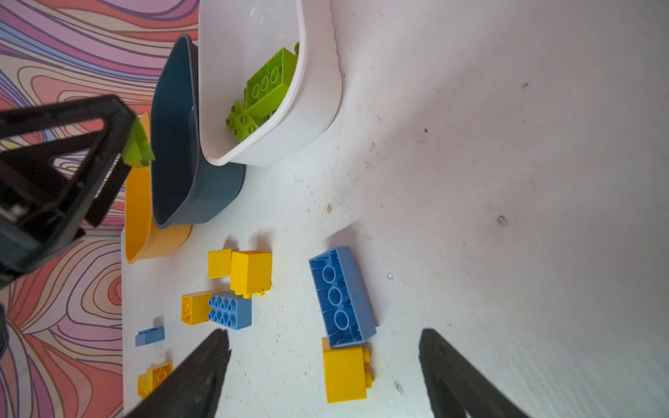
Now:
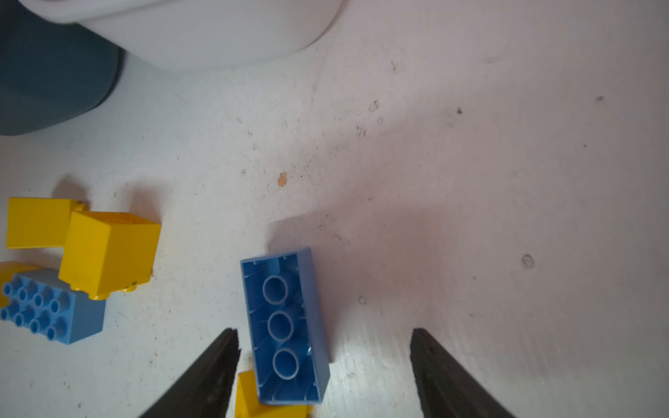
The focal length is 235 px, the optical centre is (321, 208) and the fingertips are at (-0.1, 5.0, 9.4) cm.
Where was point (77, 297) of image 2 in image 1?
[238, 302]
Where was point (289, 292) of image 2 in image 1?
[337, 274]
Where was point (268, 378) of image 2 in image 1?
[333, 330]
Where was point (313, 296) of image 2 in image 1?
[356, 278]
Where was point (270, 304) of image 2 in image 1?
[328, 283]
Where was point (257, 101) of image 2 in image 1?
[309, 166]
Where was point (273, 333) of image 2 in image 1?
[332, 301]
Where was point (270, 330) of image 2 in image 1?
[330, 300]
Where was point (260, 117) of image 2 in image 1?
[312, 175]
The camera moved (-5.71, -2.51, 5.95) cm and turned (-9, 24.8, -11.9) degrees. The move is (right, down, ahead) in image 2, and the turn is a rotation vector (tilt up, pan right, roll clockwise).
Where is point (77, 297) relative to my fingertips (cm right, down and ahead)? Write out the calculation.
Same point in image 1: (238, 302)
Lens distortion: small, but non-square pixels can throw off triangulation
Depth ≈ 15.1 cm
Right of the camera ≈ -15.7 cm
Down from the camera ≈ 5.4 cm
Offset = (right, down, depth) − fingertips = (-15.7, 5.4, 15.1) − (-0.1, 5.0, 9.4) = (-15.6, 0.4, 5.7) cm
Is that point where the fingertips would close? no
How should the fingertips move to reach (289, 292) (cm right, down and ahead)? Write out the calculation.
Same point in image 1: (337, 274)
Lens distortion: small
With the camera's turn undone = (337, 274) rotated by (9, -24.8, 11.9) degrees = (222, 230)
Disparity in x = 222 − 289 = -67 px
Pixels from centre = 222 − 321 = -99 px
Depth = (focal length × move right − pixels from centre × move ahead) / disparity = (235 × (-5.71) − (-99) × 5.95) / (-67) = (-1341.85 − (-589.05)) / (-67) = -752.8 / (-67) = 11.2 cm
Right of the camera ≈ -1.5 cm
Down from the camera ≈ 3.7 cm
Offset = (right, down, depth) − fingertips = (-1.5, 3.7, 11.2) − (-0.1, 5.0, 9.4) = (-1.4, -1.3, 1.8) cm
Is that point where the fingertips would close? no
